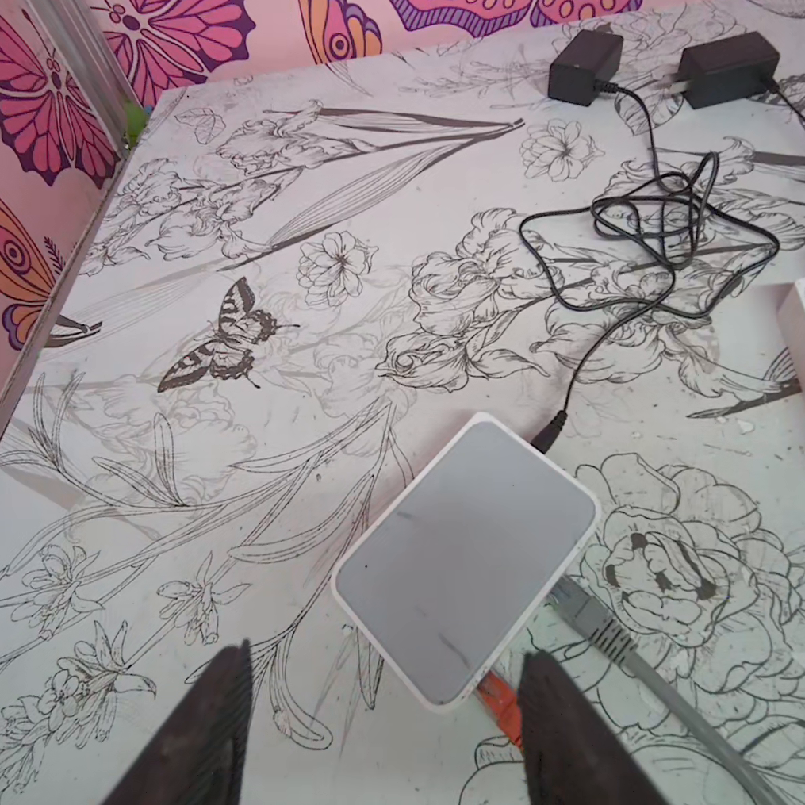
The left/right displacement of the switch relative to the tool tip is 3.5 cm right.
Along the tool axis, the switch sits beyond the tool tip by 10.1 cm.
